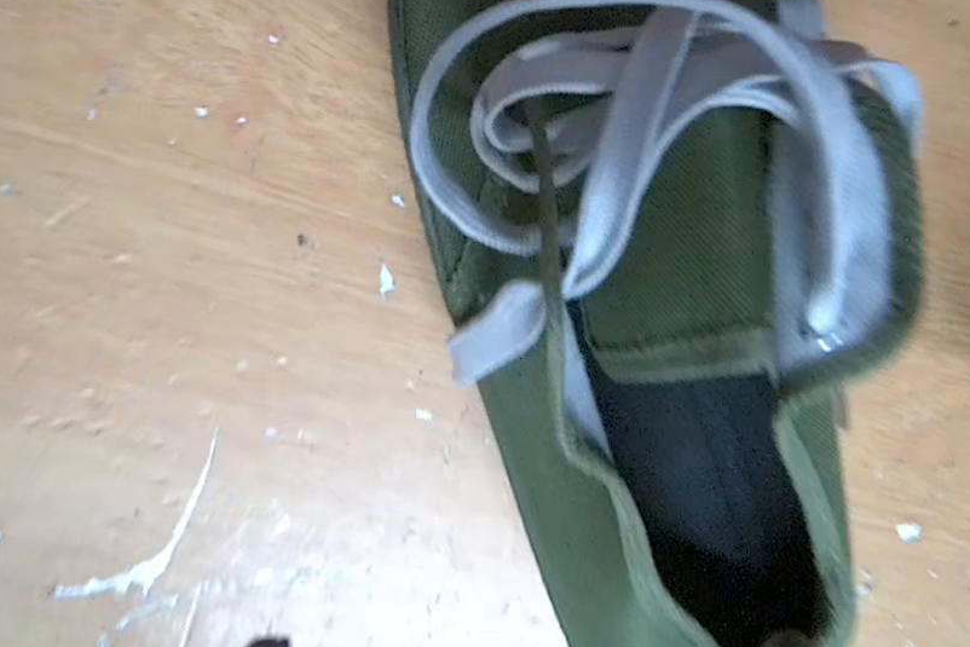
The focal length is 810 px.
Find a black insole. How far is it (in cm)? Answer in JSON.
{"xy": [694, 455], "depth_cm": 18.6}
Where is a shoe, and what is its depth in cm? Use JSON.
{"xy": [670, 293], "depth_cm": 17.8}
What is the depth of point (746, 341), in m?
0.175
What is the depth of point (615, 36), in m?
0.175
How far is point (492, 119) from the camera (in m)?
0.177
